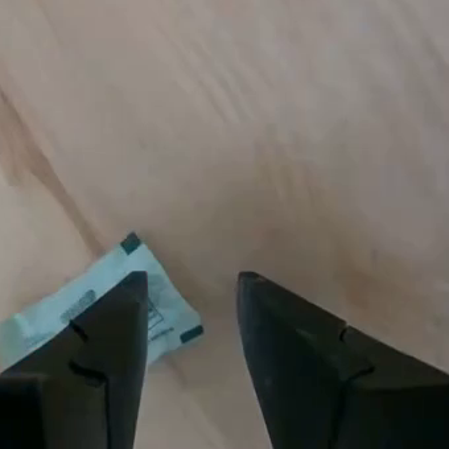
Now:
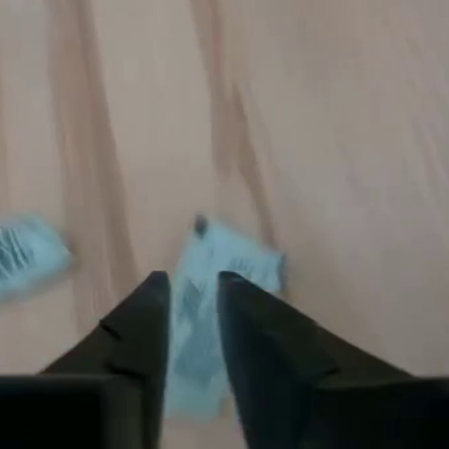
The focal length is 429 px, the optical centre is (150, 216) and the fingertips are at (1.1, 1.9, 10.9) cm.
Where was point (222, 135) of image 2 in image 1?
[4, 144]
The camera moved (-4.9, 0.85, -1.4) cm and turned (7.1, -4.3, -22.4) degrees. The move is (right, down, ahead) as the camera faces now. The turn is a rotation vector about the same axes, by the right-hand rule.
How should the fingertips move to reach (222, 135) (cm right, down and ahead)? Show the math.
Match in image 1: (4, 144)
Lens distortion: small
Without the rotation = (4, 144) rotated by (-7.1, 4.3, 22.4) degrees = (67, 155)
Shift in x = 67 - 222 = -155 px
Pixels from centre = 67 - 150 = -83 px
Depth = (focal length · move right - pixels from centre · move ahead) / shift = (429 · (-4.9) - (-83) · (-1.4)) / (-155) = (-2102.1 - 116.2) / (-155) = -2218.3 / (-155) = 14.3 cm
Right of the camera = (x - centre x) · depth / focal length = (222 - 150) · 14.3 / 429 = 2.4 cm
Down from the camera = (y - centre y) · depth / focal length = (135 - 216) · 14.3 / 429 = -2.7 cm
Offset = (right, down, depth) - fingertips = (2.4, -2.7, 14.3) - (1.1, 1.9, 10.9) = (1.3, -4.6, 3.4) cm
Between the fingers? no
